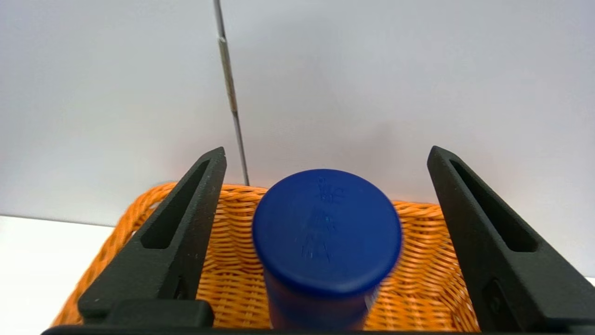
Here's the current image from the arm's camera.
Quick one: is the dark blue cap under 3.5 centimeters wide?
no
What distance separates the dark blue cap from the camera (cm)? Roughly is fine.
10 centimeters from the camera.
